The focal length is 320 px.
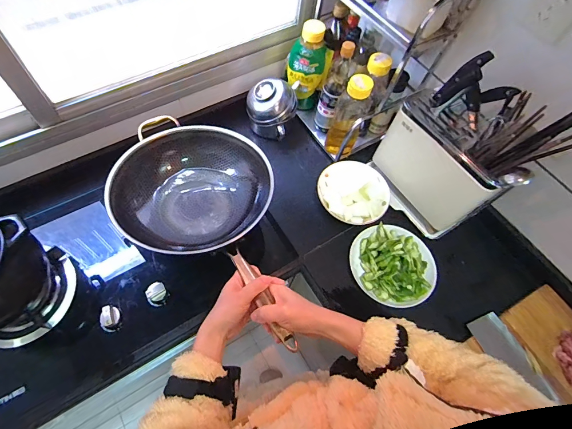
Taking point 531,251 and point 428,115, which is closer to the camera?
point 428,115

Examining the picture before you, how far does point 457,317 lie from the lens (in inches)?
29.44

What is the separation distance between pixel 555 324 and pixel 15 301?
1152 millimetres

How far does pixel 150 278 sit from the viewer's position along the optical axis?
2.347 feet

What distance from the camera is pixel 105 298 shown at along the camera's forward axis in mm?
673

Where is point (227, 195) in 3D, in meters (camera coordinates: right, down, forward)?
(-0.135, -0.044, 0.718)

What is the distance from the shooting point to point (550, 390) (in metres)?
0.70

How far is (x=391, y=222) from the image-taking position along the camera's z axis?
859 mm

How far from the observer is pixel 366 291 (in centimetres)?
75.0

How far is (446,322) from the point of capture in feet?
2.41

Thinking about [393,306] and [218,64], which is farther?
[218,64]

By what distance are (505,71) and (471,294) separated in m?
0.50

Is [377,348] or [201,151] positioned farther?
[201,151]

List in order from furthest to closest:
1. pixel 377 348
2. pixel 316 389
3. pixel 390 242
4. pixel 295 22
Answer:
pixel 295 22
pixel 390 242
pixel 377 348
pixel 316 389

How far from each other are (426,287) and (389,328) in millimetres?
352

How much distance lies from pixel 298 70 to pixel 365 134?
0.27 m

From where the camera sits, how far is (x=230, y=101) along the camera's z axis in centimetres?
98.4

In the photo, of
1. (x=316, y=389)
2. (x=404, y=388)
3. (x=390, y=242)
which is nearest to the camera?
(x=404, y=388)

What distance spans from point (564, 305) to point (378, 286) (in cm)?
41.7

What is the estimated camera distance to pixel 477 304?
77.2 centimetres

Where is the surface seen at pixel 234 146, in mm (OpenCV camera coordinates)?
(-121, -156, 724)

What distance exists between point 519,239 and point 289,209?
55.9 centimetres

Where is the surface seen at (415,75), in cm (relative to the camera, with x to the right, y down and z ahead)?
(32.7, -35.6, 86.0)
